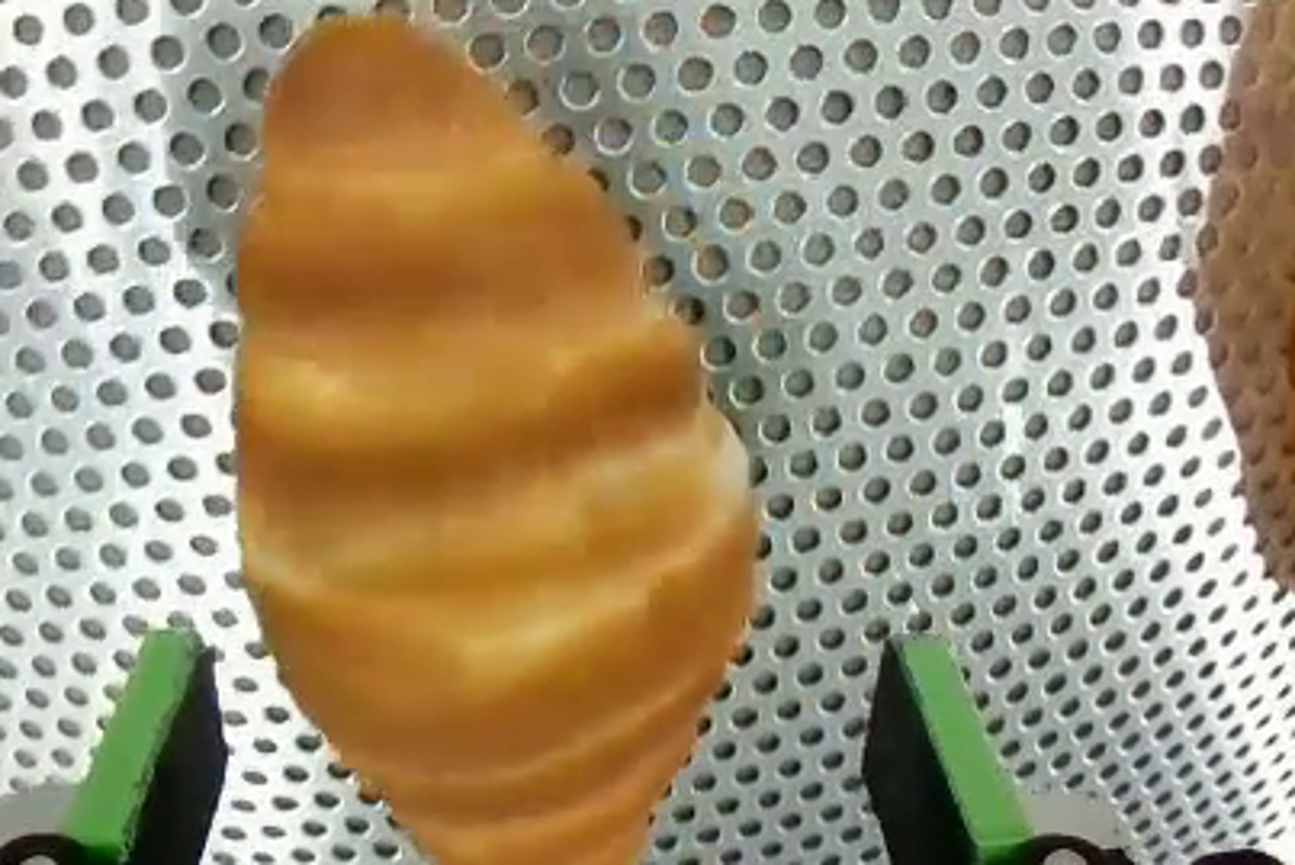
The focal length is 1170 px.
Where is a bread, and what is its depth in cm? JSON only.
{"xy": [499, 532], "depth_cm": 13.2}
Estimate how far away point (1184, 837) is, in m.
0.22
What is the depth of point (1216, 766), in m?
0.22
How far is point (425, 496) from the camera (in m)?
0.13
